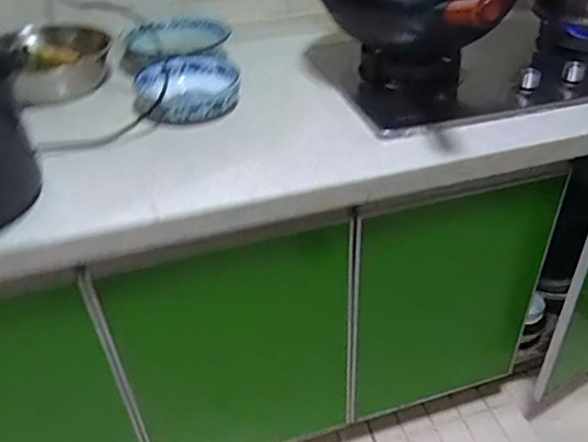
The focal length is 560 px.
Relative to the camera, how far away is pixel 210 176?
0.802 meters

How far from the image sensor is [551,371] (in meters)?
1.430

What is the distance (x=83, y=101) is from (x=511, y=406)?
1.203 m

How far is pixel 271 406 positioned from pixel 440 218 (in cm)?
61.8

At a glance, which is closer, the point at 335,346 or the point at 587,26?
the point at 587,26

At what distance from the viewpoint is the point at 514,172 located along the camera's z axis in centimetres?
91.9

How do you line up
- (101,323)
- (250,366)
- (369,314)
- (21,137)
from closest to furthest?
(21,137), (101,323), (369,314), (250,366)

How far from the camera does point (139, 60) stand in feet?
3.722

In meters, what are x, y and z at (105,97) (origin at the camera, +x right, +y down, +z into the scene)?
(-0.354, -0.231, 1.084)

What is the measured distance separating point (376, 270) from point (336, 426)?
394 millimetres

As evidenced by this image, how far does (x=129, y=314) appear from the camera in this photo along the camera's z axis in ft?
4.076

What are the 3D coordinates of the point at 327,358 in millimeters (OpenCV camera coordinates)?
(80, 322, 1321)

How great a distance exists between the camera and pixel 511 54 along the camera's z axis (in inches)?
54.40

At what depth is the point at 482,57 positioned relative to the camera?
1.397 metres

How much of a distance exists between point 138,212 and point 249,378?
685 millimetres

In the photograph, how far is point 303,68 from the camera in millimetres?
1200

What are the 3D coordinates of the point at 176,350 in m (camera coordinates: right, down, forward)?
(-0.263, 0.290, 1.280)

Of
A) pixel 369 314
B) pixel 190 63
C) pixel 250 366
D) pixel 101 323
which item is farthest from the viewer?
pixel 250 366

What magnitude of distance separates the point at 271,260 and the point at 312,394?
337 mm

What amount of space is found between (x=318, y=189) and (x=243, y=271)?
21.21 inches

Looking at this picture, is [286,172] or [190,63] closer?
[286,172]

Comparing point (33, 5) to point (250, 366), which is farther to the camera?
point (250, 366)

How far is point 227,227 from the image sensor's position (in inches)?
31.23
